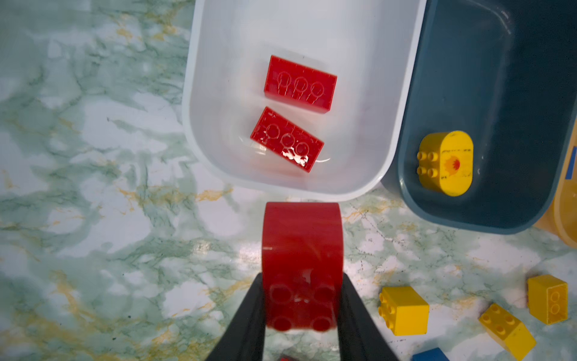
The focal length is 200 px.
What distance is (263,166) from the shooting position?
209 millimetres

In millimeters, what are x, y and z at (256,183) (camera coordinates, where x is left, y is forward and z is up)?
(33, 151, -11)

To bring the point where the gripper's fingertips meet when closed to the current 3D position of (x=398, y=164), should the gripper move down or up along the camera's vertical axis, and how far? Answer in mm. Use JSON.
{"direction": "up", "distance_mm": 53}

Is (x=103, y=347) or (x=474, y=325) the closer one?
(x=103, y=347)

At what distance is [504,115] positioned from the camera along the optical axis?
0.768 feet

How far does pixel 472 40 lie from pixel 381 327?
33.9cm

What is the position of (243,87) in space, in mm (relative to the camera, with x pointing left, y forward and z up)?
(58, 204, 76)

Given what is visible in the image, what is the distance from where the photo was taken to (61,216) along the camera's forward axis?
7.65 inches

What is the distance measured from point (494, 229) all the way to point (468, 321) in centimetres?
17.1

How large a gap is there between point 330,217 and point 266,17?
0.665 ft

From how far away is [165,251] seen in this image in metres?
0.210

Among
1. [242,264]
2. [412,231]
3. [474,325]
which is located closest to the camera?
[242,264]

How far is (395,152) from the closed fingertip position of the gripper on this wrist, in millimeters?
121

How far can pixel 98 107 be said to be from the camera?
191mm

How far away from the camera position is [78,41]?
0.184 meters

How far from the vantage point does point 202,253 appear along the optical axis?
215 millimetres

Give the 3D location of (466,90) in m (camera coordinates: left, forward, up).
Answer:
(-0.194, 0.237, 0.084)

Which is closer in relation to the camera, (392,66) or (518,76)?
(392,66)

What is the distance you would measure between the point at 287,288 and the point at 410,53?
176 millimetres

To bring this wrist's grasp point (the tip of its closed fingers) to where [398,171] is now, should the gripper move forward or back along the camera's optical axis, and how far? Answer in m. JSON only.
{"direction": "forward", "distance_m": 0.072}

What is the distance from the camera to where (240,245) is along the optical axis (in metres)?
0.221

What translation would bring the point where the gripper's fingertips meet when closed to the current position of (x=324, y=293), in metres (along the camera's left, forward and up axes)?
(-0.010, -0.015, 0.005)

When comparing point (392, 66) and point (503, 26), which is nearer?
point (392, 66)

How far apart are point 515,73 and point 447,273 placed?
0.237m

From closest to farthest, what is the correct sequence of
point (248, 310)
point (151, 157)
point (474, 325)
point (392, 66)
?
point (248, 310) → point (392, 66) → point (151, 157) → point (474, 325)

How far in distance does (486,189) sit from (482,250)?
8.4 cm

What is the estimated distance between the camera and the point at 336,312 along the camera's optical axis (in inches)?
3.20
